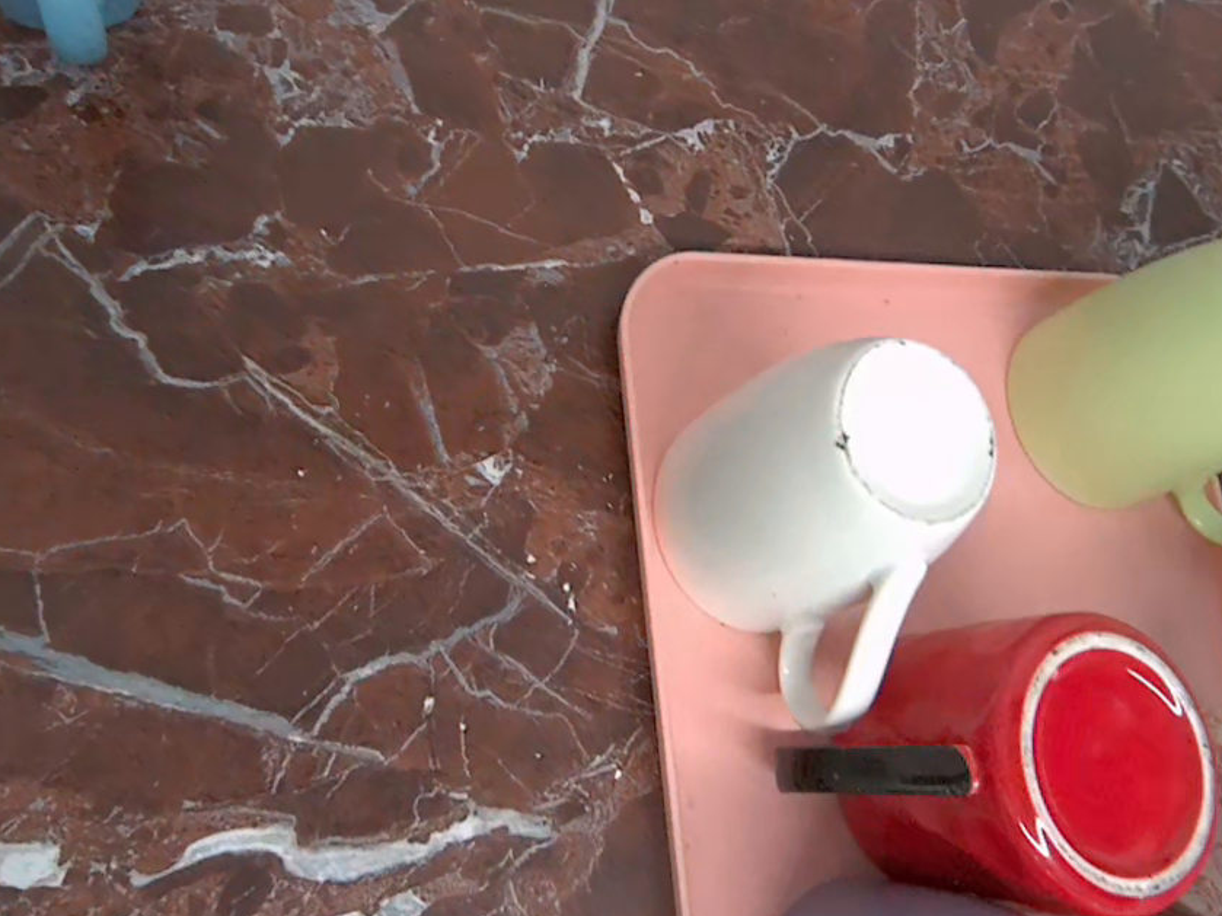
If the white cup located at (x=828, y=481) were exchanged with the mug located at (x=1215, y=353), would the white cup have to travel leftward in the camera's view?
No
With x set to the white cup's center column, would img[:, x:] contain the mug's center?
Yes
